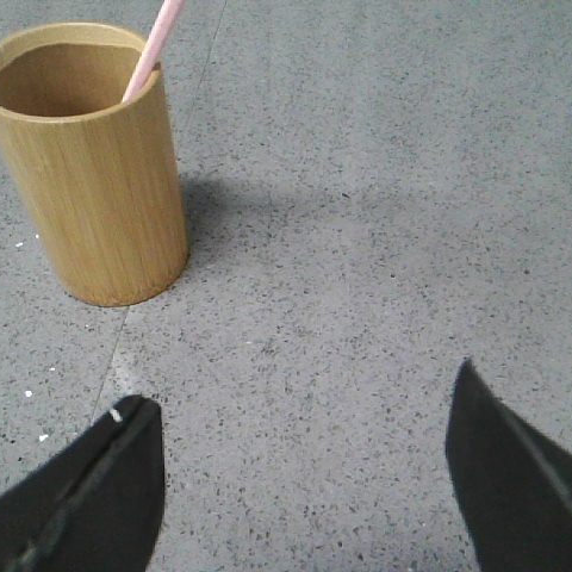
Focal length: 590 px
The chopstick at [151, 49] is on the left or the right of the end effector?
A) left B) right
A
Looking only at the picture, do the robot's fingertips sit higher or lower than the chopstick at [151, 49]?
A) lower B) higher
A
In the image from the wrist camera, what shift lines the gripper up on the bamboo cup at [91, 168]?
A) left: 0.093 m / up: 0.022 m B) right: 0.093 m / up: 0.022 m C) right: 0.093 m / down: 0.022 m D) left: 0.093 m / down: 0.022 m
A
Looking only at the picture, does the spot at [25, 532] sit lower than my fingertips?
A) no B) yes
B
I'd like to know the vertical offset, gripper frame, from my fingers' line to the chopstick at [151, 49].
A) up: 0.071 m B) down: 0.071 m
A
